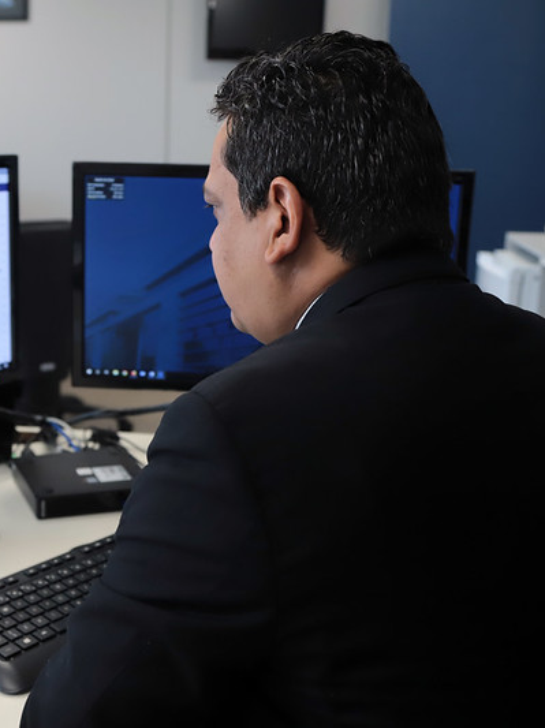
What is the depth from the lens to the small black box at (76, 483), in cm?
157.3
